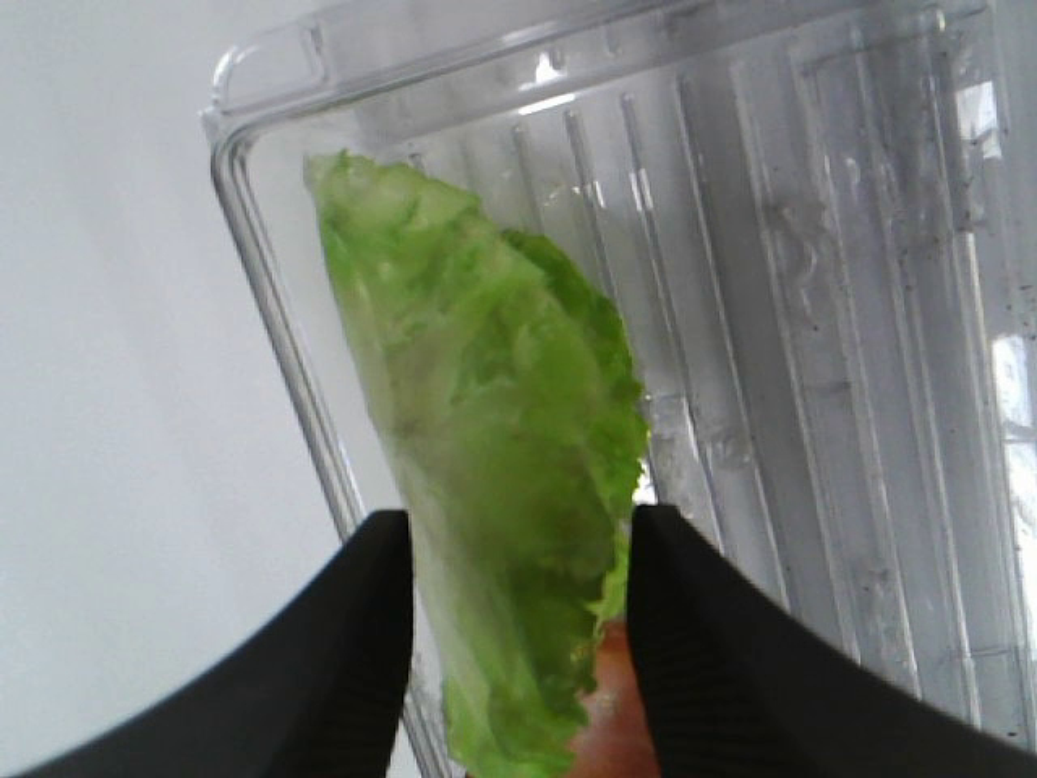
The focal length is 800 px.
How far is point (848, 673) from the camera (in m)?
0.075
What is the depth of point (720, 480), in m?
0.176
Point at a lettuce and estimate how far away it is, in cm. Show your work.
Pixel: (503, 393)
Opposite edges: (447, 185), (584, 721)
Size in pixels = √((584 − 447)² + (721 − 185)²) = 553 px
True size ≈ 8.2 cm
Distance from the camera = focal length × true size ÷ size in pixels = 800 × 8.2 ÷ 553 = 11.9 cm
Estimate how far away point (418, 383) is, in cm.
12.6
